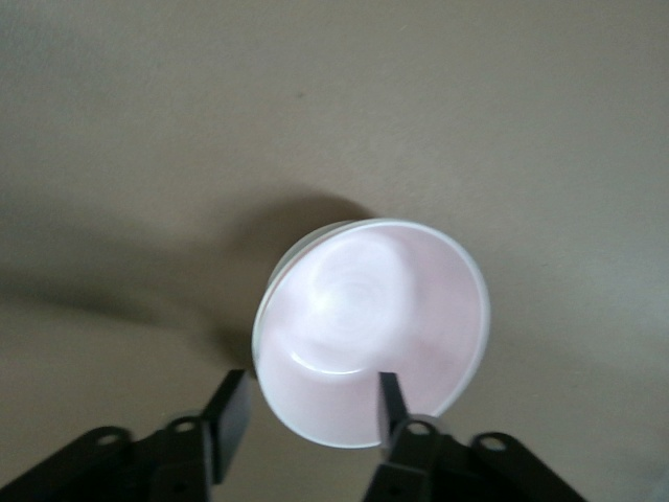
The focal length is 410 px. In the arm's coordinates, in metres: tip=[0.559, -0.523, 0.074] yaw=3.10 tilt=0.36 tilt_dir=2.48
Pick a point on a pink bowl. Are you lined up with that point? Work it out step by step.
Pink bowl: at (371, 333)
Going straight down, the gripper lands at: (290, 351)
Error right in the image ≈ 0.049 m
Error up in the image ≈ -0.003 m
Image right, in the arm's axes = (cos(yaw), sin(yaw)) = (cos(3.10), sin(3.10)) = (-0.999, 0.042)
Image up, in the arm's axes = (-sin(yaw), cos(yaw)) = (-0.042, -0.999)
Move = error right × image right + error up × image up = 0.049 × (-0.999, 0.042) + (-0.003) × (-0.042, -0.999) = (-0.049, 0.005) m
Target = tip + move = (0.559, -0.523) + (-0.049, 0.005) = (0.510, -0.518) m
Distance to move = √((-0.049)² + 0.005²) = 0.049 m
Lined up (within 0.02 m)? 0.049 ≥ 0.02, so no
